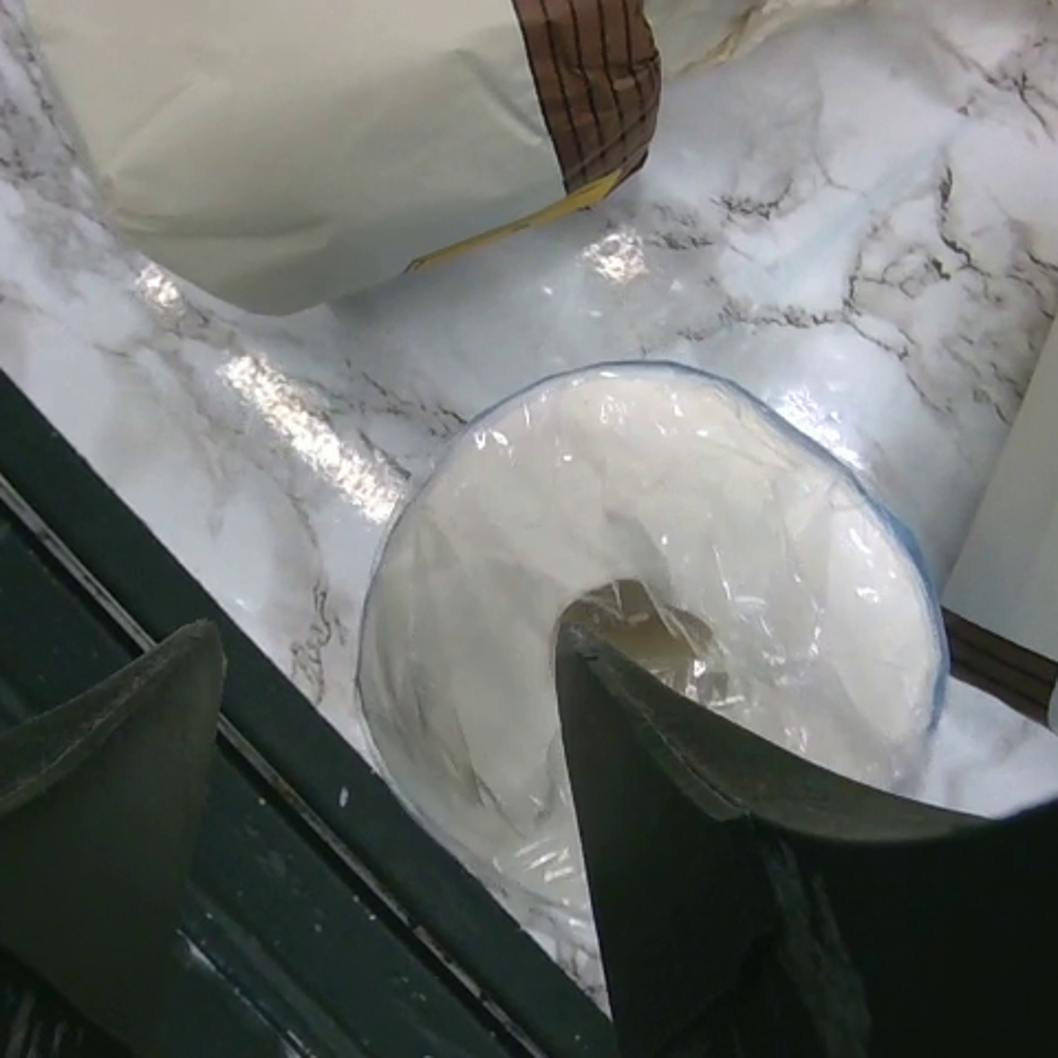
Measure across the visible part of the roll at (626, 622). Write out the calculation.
Actual size ≈ 10.7 cm
Endpoints: (366, 721), (894, 522)
Size in the image = √((894 − 366)² + (721 − 522)²) = 564 px
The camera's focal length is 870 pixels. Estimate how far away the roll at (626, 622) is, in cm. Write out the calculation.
Distance from the camera = focal length × actual size / size in the image = 870 × 10.7 / 564 = 16.5 cm
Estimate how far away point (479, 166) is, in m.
0.179
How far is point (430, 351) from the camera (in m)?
0.265
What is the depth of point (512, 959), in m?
0.297
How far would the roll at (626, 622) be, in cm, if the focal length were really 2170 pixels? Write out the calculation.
Distance from the camera = focal length × actual size / size in the image = 2170 × 10.7 / 564 = 41.2 cm
